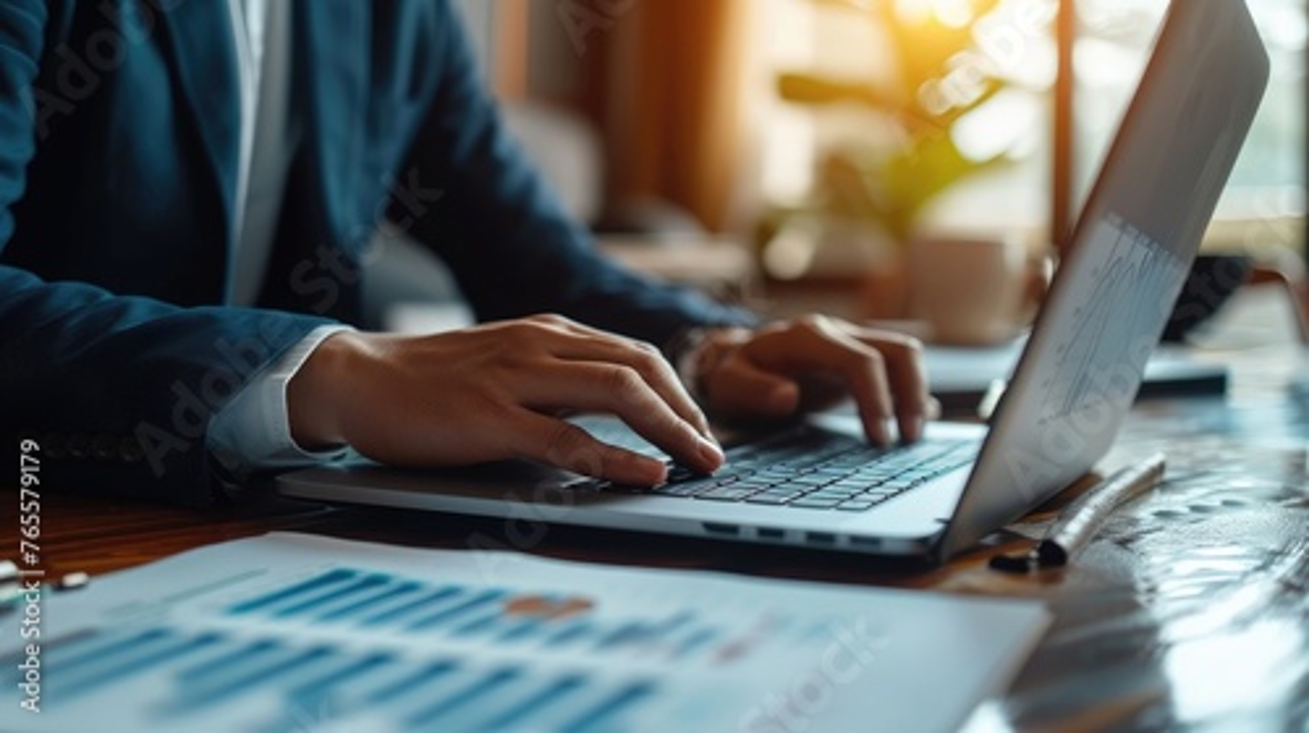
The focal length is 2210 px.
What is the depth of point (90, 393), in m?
0.946
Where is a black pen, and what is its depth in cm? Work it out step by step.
Pixel: (1087, 517)
Edge pixels: (998, 569), (1163, 456)
Span in pixels = √((1163 - 998)² + (569 - 456)²) = 200 px
True span ≈ 8.1 cm
Distance from the camera = focal length × true span / span in pixels = 2210 × 8.1 / 200 = 89.5 cm
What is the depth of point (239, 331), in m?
0.942
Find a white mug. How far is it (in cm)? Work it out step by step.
Pixel: (975, 286)
Edge pixels: (909, 284), (1043, 289)
Span in pixels = √((1043 - 909)² + (289 - 284)²) = 134 px
True span ≈ 10.3 cm
Distance from the camera = focal length × true span / span in pixels = 2210 × 10.3 / 134 = 169.9 cm
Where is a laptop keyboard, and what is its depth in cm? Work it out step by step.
Pixel: (810, 475)
Edge pixels: (574, 485), (972, 459)
Span in pixels = √((972 - 574)² + (485 - 459)²) = 399 px
True span ≈ 17.6 cm
Distance from the camera = focal length × true span / span in pixels = 2210 × 17.6 / 399 = 97.5 cm
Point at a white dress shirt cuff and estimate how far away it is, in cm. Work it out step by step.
Pixel: (265, 417)
Edge pixels: (234, 475), (323, 325)
Span in pixels = √((323 - 234)² + (475 - 325)²) = 174 px
True span ≈ 7.4 cm
Distance from the camera = focal length × true span / span in pixels = 2210 × 7.4 / 174 = 94.0 cm
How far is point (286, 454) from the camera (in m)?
0.955
